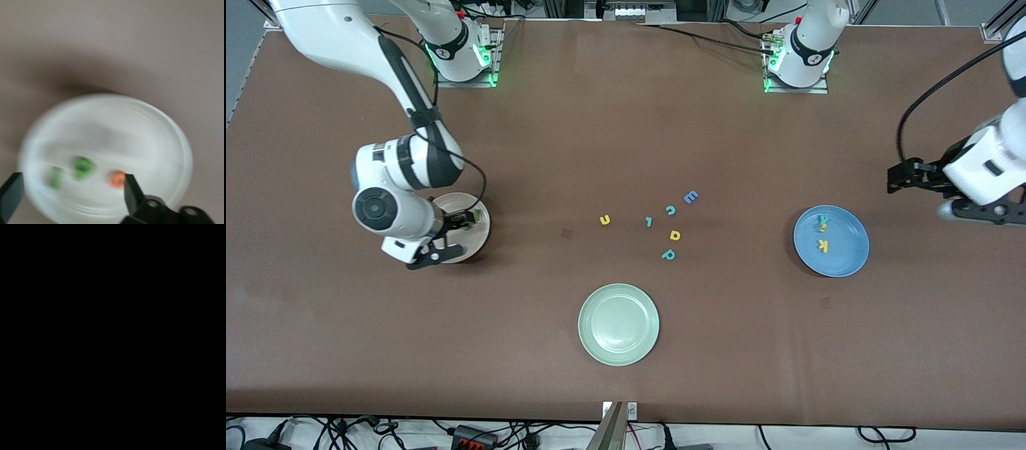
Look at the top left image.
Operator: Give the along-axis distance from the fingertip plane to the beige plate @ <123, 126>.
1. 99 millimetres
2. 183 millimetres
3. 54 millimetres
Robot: 3. 54 millimetres
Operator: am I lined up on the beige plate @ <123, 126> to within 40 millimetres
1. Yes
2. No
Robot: 2. No
